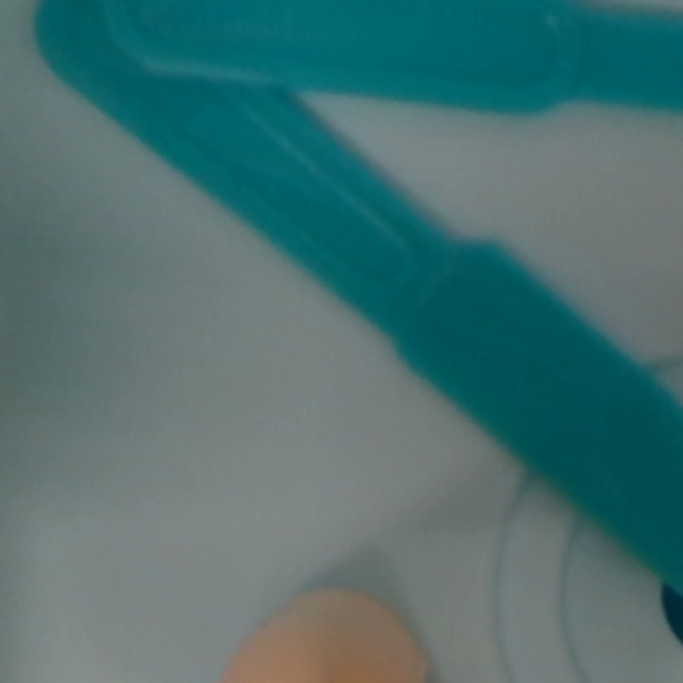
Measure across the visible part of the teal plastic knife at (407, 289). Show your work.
True span ≈ 1.4 cm
Edge pixels: (375, 328), (452, 235)
Apparent span = √((452 − 375)² + (328 − 235)²) = 121 px
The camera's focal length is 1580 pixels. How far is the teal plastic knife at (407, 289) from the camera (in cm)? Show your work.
Depth = focal length × true span ÷ apparent span = 1580 × 1.4 ÷ 121 = 18.3 cm
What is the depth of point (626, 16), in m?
0.179
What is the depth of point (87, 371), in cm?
18.7
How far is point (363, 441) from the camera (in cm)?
18.7
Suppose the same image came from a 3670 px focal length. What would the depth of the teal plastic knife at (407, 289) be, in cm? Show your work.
Depth = focal length × true span ÷ apparent span = 3670 × 1.4 ÷ 121 = 42.5 cm
